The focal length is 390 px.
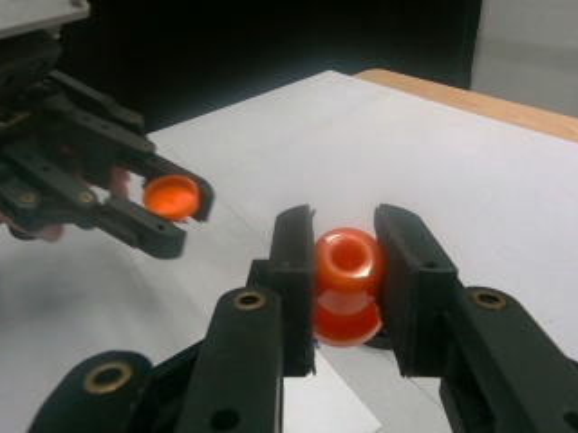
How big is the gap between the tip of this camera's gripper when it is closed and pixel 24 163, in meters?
0.153

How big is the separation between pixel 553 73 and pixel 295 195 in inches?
61.18

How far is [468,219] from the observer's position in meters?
0.297

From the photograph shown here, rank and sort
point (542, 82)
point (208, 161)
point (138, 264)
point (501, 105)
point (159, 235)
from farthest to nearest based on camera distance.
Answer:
point (542, 82), point (501, 105), point (208, 161), point (138, 264), point (159, 235)

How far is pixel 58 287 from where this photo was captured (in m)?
0.303

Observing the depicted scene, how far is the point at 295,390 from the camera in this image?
209 mm

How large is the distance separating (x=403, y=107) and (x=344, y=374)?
0.366 meters

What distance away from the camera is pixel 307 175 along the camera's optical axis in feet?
1.254

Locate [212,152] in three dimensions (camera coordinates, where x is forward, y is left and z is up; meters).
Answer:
(0.448, 0.086, 0.073)

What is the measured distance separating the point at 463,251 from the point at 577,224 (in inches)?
3.57

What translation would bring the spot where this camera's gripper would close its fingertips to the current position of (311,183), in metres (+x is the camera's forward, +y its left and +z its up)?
(0.258, -0.007, 0.038)

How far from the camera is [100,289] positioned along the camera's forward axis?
0.295 meters

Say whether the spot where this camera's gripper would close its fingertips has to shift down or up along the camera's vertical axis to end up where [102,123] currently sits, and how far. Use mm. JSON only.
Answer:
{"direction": "up", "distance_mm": 55}

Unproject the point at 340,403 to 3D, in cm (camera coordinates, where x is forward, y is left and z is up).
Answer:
(20.0, -2.7, -9.6)

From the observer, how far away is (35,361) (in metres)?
0.250

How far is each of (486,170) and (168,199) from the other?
28.5cm

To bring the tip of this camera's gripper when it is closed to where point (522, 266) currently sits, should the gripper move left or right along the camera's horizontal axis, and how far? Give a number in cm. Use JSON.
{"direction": "right", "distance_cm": 14.1}

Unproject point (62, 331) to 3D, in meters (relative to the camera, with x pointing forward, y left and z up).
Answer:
(0.268, 0.150, -0.076)

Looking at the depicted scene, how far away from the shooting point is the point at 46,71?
0.194 metres

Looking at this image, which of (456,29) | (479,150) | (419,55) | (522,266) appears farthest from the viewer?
(456,29)

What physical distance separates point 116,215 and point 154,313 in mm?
108

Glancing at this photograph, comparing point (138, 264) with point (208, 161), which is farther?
point (208, 161)

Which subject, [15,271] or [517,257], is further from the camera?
[15,271]

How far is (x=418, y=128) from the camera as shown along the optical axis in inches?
16.91

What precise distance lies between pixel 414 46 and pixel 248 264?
1.053m

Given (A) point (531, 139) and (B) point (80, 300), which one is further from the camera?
(A) point (531, 139)

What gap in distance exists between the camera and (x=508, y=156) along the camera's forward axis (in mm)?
361
